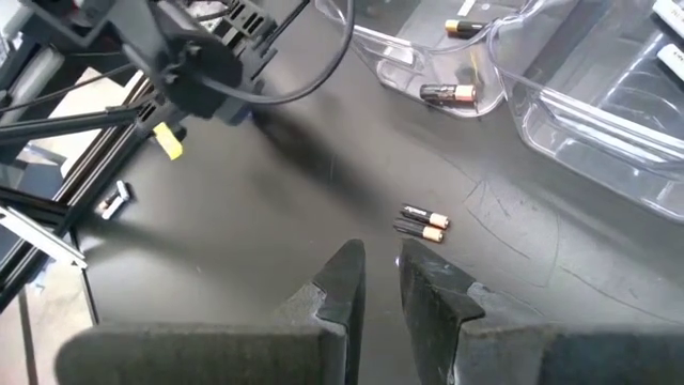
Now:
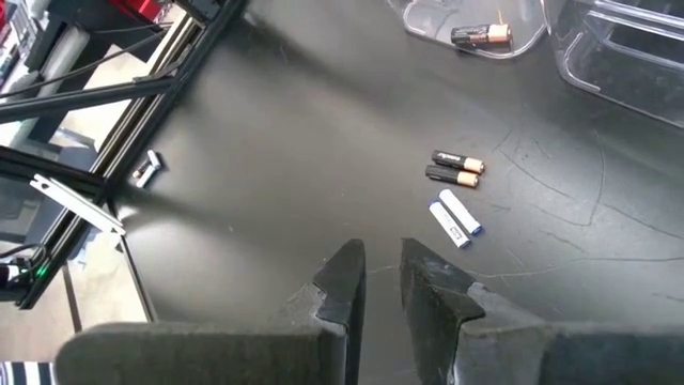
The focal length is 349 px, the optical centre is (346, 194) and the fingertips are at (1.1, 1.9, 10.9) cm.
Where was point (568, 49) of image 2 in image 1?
[524, 117]
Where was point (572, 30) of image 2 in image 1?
[526, 100]
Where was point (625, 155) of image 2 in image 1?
[578, 219]
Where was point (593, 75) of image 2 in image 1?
[548, 142]
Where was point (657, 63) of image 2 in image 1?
[597, 143]
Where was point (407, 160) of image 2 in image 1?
[375, 211]
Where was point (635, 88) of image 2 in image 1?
[584, 157]
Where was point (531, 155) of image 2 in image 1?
[493, 213]
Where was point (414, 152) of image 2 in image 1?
[382, 202]
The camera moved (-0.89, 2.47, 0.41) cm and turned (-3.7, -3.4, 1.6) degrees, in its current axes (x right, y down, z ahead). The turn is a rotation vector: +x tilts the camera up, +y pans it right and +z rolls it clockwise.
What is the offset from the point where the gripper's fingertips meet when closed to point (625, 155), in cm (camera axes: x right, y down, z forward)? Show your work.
In image 1: (578, 219)
Lens distortion: small
With the camera's turn undone = (578, 219) rotated by (3.7, 3.4, -1.6) degrees = (609, 190)
Disparity in y = 190 − 155 = 35 px
Pixels from centre = 190 − 194 = -4 px
Depth = (focal length × move down − pixels from centre × move ahead) ÷ disparity = (349 × 2.47 − (-4) × 0.41) ÷ 35 = (862.03 − (-1.64)) ÷ 35 = 863.67 ÷ 35 = 24.7 cm
Right of the camera ≈ 20.0 cm
Down from the camera ≈ -2.8 cm
Offset = (right, down, depth) − fingertips = (20.0, -2.8, 24.7) − (1.1, 1.9, 10.9) = (18.9, -4.7, 13.8) cm
Between the fingers? no
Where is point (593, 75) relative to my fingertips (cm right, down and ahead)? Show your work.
In image 1: (548, 142)
Lens distortion: small
With the camera's turn undone = (548, 142) rotated by (3.7, 3.4, -1.6) degrees = (578, 110)
Disparity in y = 110 − 75 = 35 px
Pixels from centre = 110 − 194 = -84 px
Depth = (focal length × move down − pixels from centre × move ahead) ÷ disparity = (349 × 2.47 − (-84) × 0.41) ÷ 35 = (862.03 − (-34.44)) ÷ 35 = 896.47 ÷ 35 = 25.6 cm
Right of the camera ≈ 18.4 cm
Down from the camera ≈ -8.9 cm
Offset = (right, down, depth) − fingertips = (18.4, -8.9, 25.6) − (1.1, 1.9, 10.9) = (17.3, -10.8, 14.7) cm
Between the fingers? no
